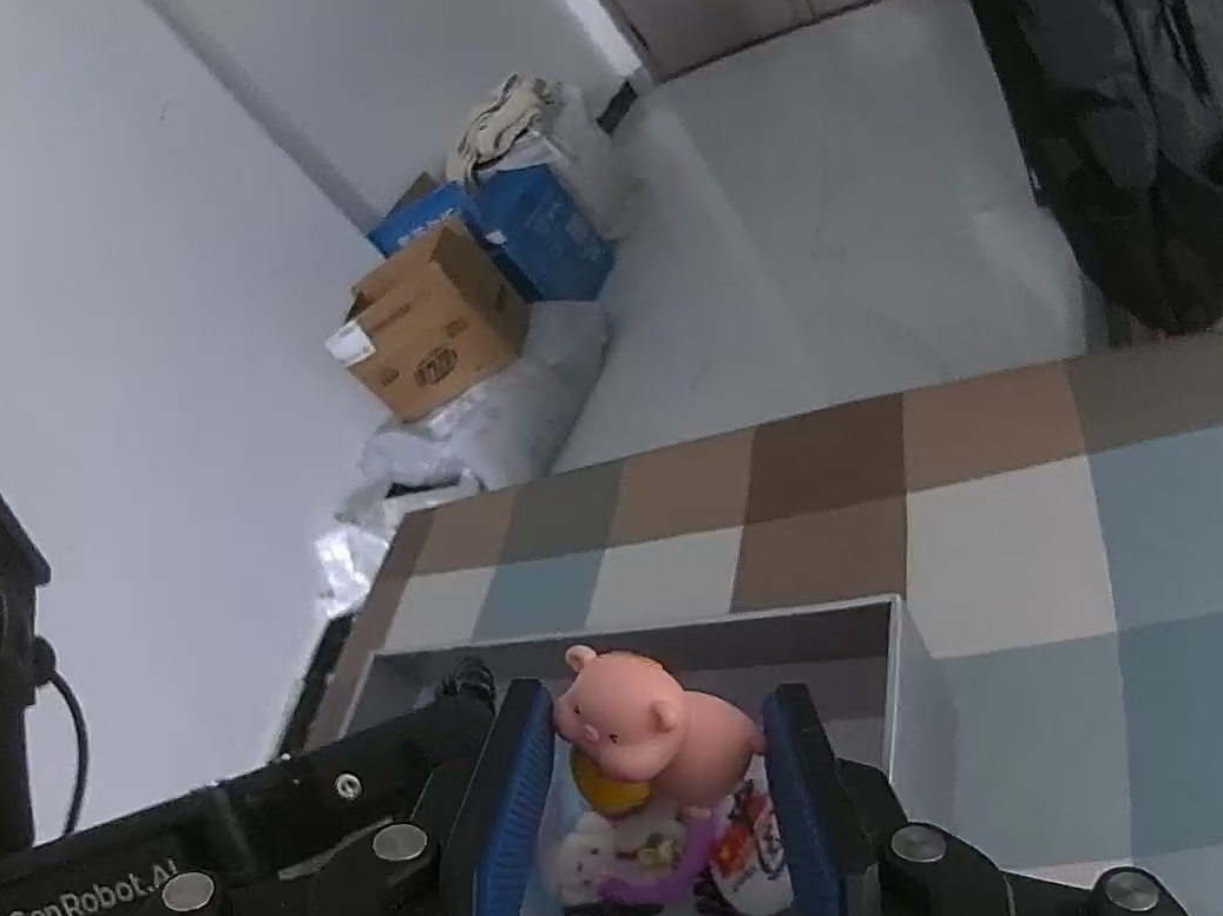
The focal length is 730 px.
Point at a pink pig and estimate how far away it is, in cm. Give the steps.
Position in the image: (663, 735)
Edges: (620, 781), (676, 681)
Size in the image = √((676 − 620)² + (781 − 681)²) = 115 px
Real size ≈ 1.8 cm
Depth = focal length × real size / size in the image = 730 × 1.8 / 115 = 11.4 cm
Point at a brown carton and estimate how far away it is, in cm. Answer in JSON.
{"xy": [434, 320], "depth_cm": 106.4}
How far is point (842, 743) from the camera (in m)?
0.192
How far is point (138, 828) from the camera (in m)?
0.080
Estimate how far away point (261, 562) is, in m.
1.011
